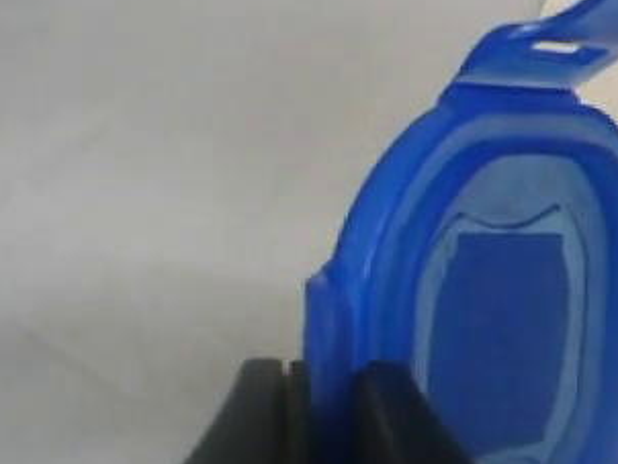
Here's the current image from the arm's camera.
Depth check: is the surface at (352, 424) in front of the surface at (443, 33) from the camera's point of view?
[A] No
[B] Yes
Answer:
B
The surface at (232, 430) further away than the surface at (168, 356)?
[A] No
[B] Yes
Answer:
A
Is it more than 920 millimeters from the camera to the surface at (269, 326)?
[A] No
[B] Yes
Answer:
A
camera to the surface at (234, 250) distance pls
[A] 244 millimeters
[B] 74 millimeters
[C] 443 millimeters
[D] 134 millimeters
Answer:
C
please estimate depth for the surface at (447, 448)
[A] 94 millimeters
[B] 139 millimeters
[C] 64 millimeters
Answer:
A
Checking: how far is the surface at (447, 448) from the surface at (234, 250)?
[A] 352 millimeters
[B] 681 millimeters
[C] 182 millimeters
[D] 94 millimeters
Answer:
A
